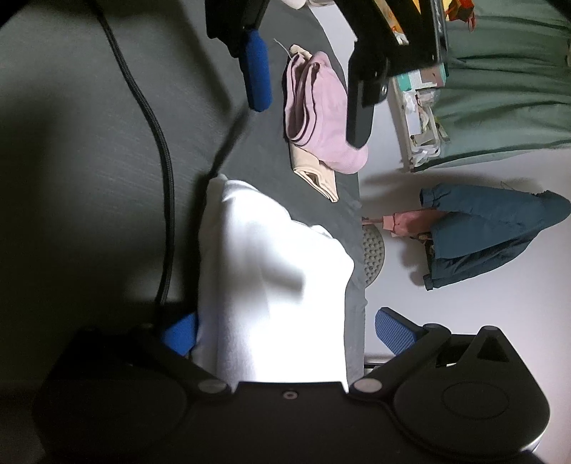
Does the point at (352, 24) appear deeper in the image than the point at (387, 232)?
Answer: no
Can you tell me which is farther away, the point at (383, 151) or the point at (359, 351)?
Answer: the point at (383, 151)
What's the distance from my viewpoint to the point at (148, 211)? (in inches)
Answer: 5.1 inches
